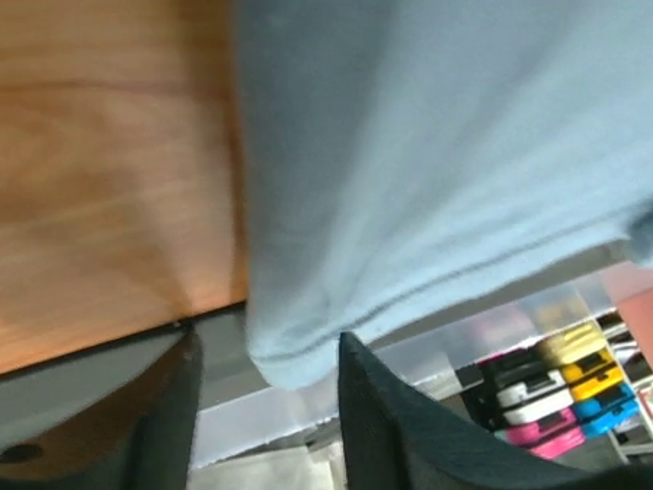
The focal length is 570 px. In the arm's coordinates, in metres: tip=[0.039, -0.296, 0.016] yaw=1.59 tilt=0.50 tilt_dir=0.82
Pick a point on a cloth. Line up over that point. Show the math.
Cloth: at (483, 95)
Going straight down, the gripper lands at: (266, 338)
Gap right in the picture ~ 0.037 m
Gap up in the picture ~ 0.077 m
Picture right, in the arm's axes = (cos(yaw), sin(yaw)) = (cos(1.59), sin(1.59)) = (-0.019, 1.000)
Picture up, in the arm's axes = (-sin(yaw), cos(yaw)) = (-1.000, -0.019)
Move = gap right * picture right + gap up * picture up = 0.037 * (-0.019, 1.000) + 0.077 * (-1.000, -0.019) = (-0.078, 0.036) m
Goal = tip + move = (0.039, -0.296) + (-0.078, 0.036) = (-0.039, -0.260) m
Length of the move = sqrt((-0.078)**2 + 0.036**2) = 0.086 m
Lined up before moving (within 0.02 m)? 0.086 >= 0.02, so no
